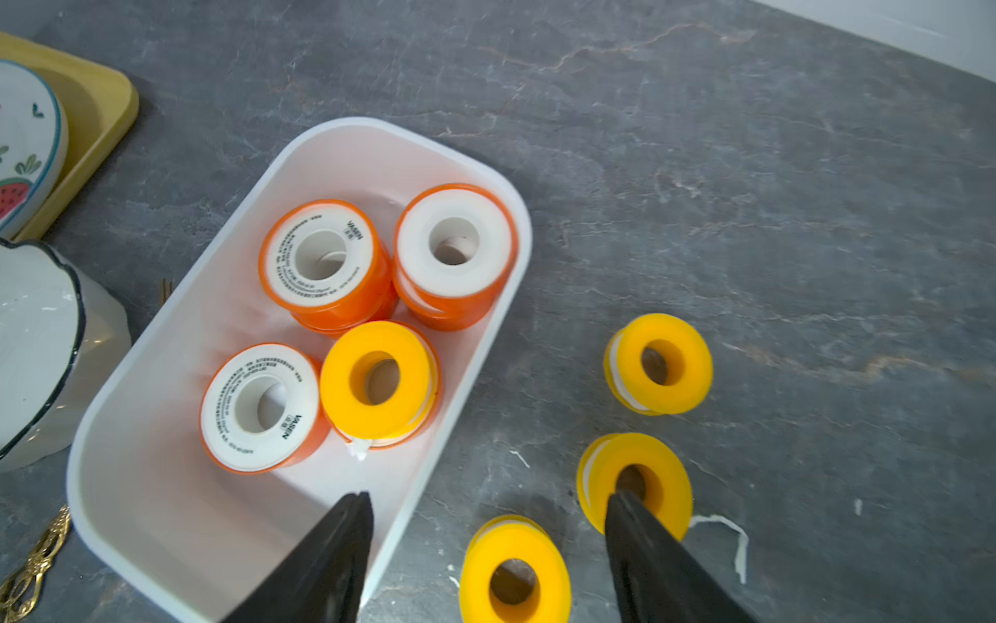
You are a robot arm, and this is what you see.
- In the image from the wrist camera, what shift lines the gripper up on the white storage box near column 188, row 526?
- left 6.3 inches / down 3.6 inches
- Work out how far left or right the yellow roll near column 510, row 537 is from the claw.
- right 0.4 inches
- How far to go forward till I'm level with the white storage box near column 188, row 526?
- approx. 2.1 inches
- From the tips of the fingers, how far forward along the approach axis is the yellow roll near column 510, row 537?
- approx. 2.1 inches
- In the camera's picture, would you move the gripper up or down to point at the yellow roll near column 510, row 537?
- down
